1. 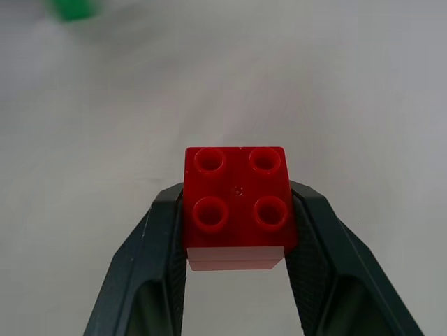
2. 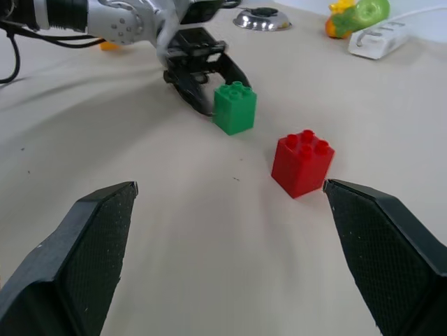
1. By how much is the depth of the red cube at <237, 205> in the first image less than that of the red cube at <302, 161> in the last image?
0.127m
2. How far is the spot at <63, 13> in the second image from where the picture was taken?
0.297m
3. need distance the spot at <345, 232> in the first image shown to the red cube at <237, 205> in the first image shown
0.028m
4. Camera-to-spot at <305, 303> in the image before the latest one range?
0.070m
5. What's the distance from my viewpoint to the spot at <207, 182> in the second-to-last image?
0.081m
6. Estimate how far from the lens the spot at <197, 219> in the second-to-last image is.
0.074m
